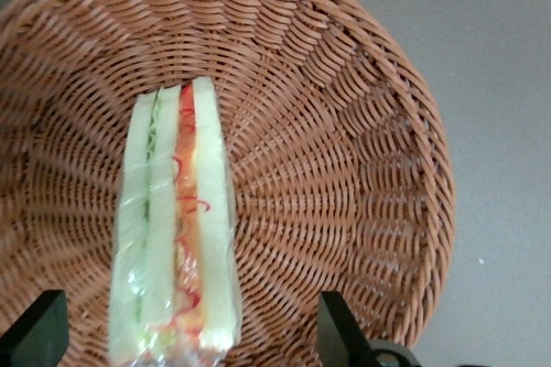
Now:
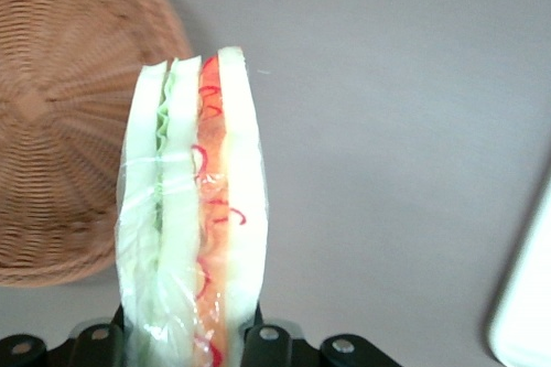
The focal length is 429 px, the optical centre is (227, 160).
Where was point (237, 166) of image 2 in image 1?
moved
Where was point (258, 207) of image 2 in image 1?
moved
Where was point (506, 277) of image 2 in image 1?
out of view
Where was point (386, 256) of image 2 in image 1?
out of view
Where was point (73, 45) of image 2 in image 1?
[274, 149]
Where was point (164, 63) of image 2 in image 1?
moved
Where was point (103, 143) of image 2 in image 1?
[261, 283]
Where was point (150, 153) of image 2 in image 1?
moved
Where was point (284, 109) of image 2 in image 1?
[485, 312]
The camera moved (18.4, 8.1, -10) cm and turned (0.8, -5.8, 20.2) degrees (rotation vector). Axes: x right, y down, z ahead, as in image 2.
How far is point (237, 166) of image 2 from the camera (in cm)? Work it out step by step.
In image 1: it moved, so can't triangulate
Depth by eye ≈ 13.5 cm
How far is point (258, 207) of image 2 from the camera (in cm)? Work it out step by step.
In image 1: it moved, so can't triangulate
Depth by eye ≈ 13.0 cm
